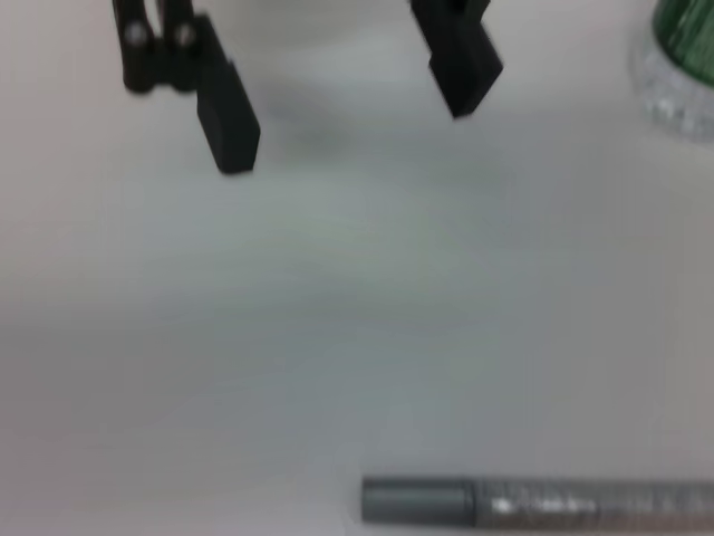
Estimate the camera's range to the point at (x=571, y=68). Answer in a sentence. In camera coordinates, the point at (x=571, y=68) has a depth of 28.4 centimeters.
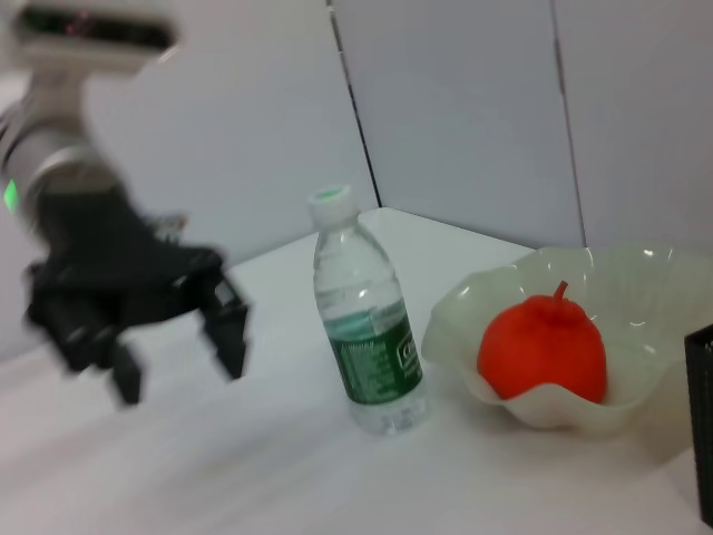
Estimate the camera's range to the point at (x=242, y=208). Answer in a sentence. In camera coordinates, the point at (x=242, y=208) has a depth of 91.8 centimeters.
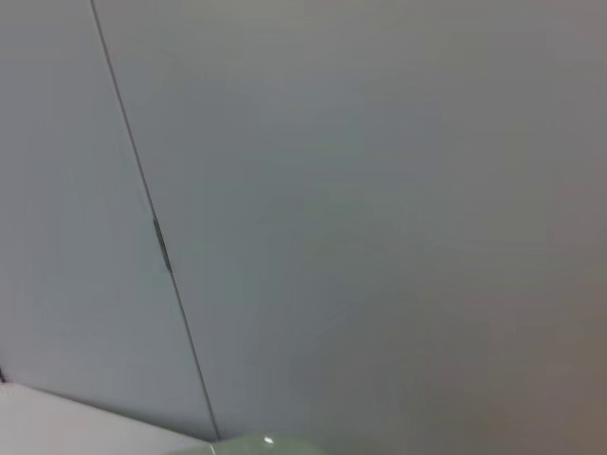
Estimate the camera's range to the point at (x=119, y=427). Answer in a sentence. In camera coordinates, the point at (x=119, y=427) has a depth of 63.1 centimeters.
